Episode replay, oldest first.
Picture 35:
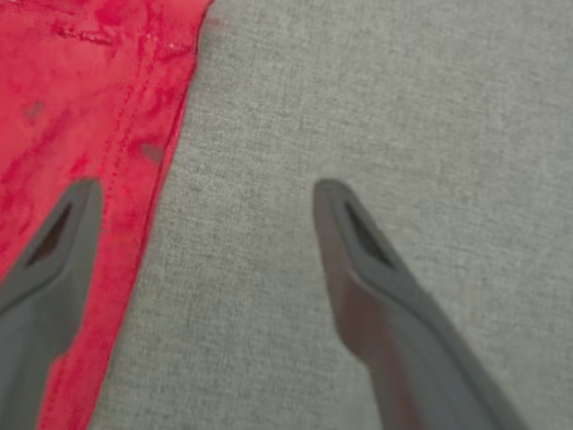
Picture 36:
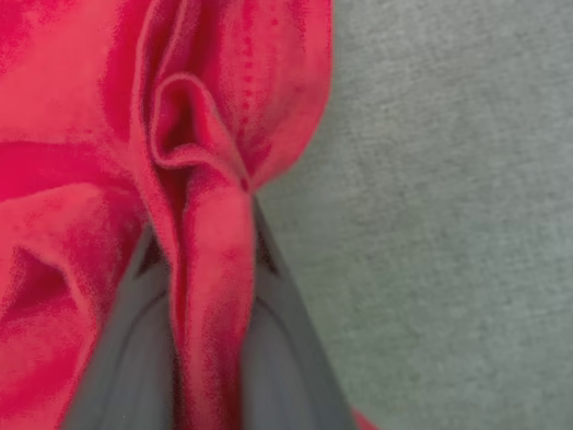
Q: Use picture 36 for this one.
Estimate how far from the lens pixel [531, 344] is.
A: 5.5 inches
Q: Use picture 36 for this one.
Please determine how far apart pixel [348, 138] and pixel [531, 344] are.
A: 2.5 inches
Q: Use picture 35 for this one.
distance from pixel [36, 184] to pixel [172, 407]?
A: 3.1 inches
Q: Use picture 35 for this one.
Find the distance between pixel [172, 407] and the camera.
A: 6.3 inches
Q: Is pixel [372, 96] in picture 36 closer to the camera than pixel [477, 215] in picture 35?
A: Yes
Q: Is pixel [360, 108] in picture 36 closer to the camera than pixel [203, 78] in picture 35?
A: Yes
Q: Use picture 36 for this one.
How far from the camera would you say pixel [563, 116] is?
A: 5.6 inches
